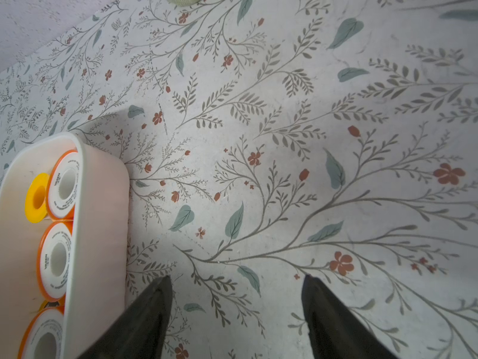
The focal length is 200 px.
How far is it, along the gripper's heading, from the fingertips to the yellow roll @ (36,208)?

14.1 centimeters

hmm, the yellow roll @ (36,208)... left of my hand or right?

Left

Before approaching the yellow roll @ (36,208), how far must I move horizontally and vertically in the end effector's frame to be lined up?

25.0 centimeters to the left, then 5.8 centimeters down

